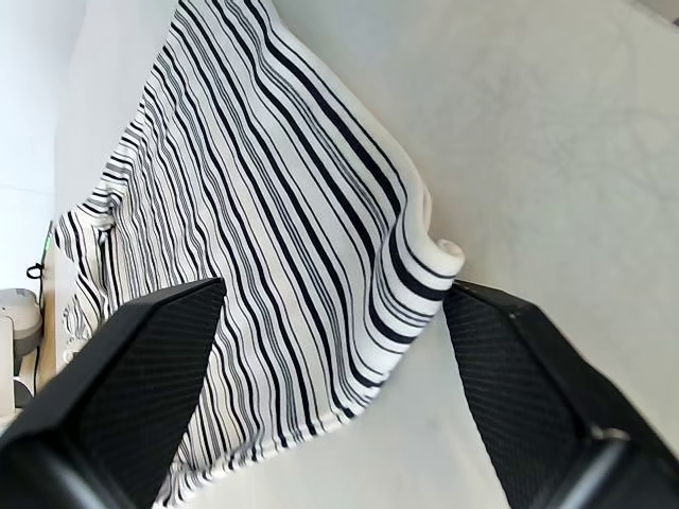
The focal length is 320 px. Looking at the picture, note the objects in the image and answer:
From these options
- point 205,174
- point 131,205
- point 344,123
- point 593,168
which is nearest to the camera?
point 593,168

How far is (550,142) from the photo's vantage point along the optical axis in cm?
9.0

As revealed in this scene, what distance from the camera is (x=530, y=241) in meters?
0.09

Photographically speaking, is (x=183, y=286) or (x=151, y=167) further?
(x=151, y=167)

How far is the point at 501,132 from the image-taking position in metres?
0.10

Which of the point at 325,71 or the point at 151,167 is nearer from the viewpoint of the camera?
the point at 325,71

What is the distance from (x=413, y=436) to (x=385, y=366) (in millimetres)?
25

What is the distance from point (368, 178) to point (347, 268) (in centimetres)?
3.3

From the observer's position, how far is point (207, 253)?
19.8 cm

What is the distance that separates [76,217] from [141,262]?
6.21 inches

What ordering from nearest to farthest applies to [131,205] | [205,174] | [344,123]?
[344,123] < [205,174] < [131,205]

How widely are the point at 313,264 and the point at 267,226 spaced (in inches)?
1.49

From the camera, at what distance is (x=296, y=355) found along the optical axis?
0.469 ft

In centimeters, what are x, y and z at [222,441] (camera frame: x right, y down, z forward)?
(-7.1, 9.8, 18.8)

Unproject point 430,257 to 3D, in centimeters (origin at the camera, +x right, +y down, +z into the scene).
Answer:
(2.2, -0.4, 8.3)

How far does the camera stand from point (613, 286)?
0.08 meters

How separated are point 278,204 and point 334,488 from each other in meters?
0.12

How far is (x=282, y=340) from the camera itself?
148mm

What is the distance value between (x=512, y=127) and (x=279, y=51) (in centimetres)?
11.4

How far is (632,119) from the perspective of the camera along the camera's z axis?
0.263 feet

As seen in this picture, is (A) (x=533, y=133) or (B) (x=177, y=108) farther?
(B) (x=177, y=108)

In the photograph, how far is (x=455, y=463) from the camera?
9.7 cm

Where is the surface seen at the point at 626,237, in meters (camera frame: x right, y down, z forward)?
(0.069, -0.009, 0.079)
